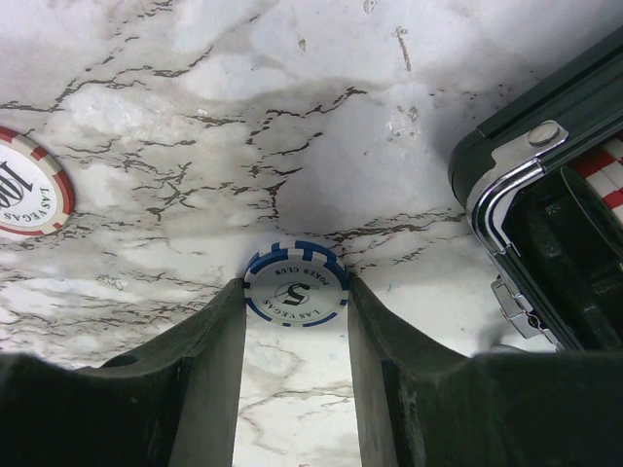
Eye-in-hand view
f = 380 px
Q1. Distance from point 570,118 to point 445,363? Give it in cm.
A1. approx. 5.8 cm

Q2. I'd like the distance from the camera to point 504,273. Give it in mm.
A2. approx. 106 mm

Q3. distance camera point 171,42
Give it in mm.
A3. approx. 98 mm

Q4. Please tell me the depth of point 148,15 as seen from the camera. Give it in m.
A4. approx. 0.094 m

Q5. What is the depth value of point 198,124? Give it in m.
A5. approx. 0.111 m

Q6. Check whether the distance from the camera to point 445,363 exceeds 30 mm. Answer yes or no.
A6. yes

